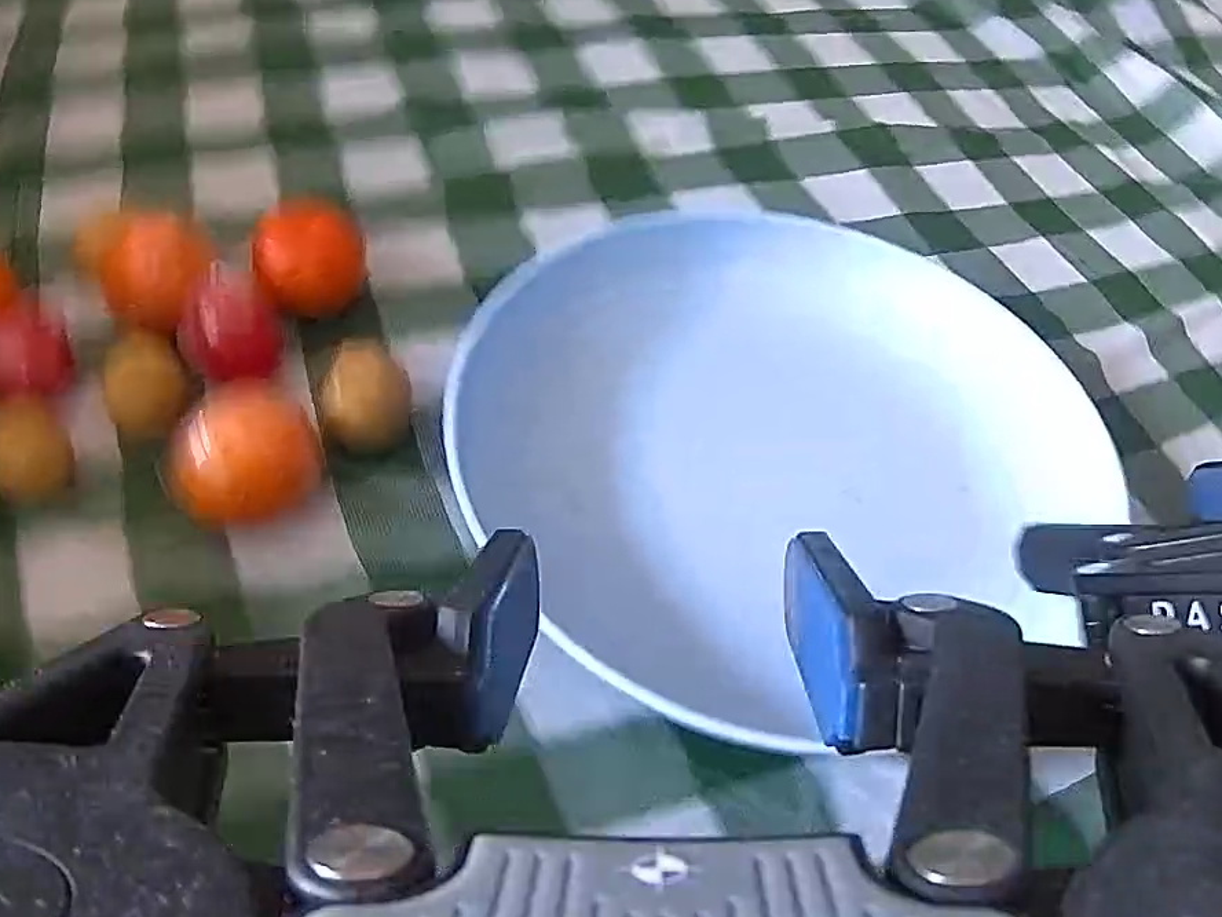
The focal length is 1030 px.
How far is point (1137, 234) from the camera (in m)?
0.440
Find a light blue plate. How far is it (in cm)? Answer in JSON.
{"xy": [676, 393], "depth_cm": 31.8}
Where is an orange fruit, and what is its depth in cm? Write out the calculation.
Location: (308, 251)
Edges: (308, 198), (308, 317)
Span in pixels = 317 - 198 = 119 px
Physical span ≈ 3.9 cm
Depth = focal length * physical span / span in pixels = 1030 * 3.9 / 119 = 33.8 cm
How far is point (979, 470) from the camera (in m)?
0.313
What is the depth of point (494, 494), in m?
0.257
